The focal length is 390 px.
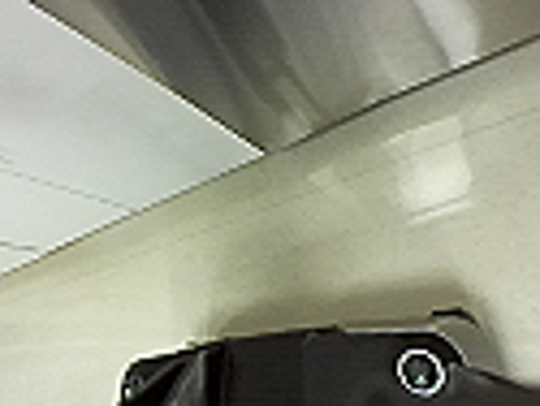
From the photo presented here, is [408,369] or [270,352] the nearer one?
[408,369]

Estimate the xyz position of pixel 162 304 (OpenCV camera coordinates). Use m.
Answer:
(-0.322, 0.304, 1.167)

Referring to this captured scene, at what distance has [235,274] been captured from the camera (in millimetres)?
1044

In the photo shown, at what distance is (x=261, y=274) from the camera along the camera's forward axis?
100.0cm

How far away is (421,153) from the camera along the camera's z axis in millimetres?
864

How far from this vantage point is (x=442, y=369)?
18.74 inches

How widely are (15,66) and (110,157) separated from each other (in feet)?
0.988

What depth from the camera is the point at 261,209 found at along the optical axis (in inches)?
41.58

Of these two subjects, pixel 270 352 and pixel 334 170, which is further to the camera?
pixel 334 170

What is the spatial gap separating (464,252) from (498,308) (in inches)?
4.62

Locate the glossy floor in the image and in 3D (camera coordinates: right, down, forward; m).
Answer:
(395, 218), at (0.276, 0.033, 0.859)

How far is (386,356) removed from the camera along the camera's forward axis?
523 mm

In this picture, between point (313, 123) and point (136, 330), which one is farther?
point (136, 330)

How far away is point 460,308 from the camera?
0.628m

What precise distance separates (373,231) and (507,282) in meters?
0.272

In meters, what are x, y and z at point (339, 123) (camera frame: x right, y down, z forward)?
(0.176, -0.204, 0.993)

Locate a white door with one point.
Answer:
(41, 110)

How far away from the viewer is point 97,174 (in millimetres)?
965

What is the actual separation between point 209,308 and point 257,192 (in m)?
0.344
